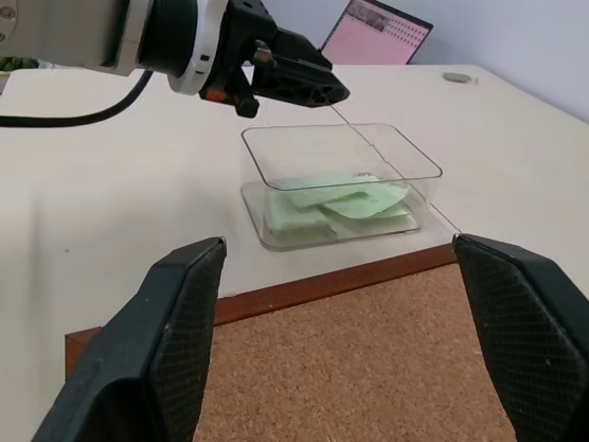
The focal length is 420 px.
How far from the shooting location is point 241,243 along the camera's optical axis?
0.315 m

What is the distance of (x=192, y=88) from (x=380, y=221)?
7.50 inches

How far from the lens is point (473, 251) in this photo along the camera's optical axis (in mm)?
92

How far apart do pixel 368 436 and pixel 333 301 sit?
86mm

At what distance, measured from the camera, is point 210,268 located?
0.087 metres

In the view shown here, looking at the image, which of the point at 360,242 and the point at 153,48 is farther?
the point at 360,242

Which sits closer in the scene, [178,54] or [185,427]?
[185,427]

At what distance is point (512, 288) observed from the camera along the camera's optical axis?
7.4 centimetres

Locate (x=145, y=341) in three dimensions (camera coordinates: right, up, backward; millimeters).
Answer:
(-21, -17, -60)

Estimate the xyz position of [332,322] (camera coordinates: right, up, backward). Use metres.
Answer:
(0.023, -0.062, -0.253)

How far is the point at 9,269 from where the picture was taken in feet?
0.899

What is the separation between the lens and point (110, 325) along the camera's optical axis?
0.063 metres

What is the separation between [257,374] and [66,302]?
5.17 inches

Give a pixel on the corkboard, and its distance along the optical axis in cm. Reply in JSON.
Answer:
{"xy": [368, 371], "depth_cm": 22.8}

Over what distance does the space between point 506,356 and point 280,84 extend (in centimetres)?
21.6

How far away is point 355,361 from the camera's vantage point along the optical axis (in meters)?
0.233

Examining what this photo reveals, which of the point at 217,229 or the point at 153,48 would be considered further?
the point at 217,229

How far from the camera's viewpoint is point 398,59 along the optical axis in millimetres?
938
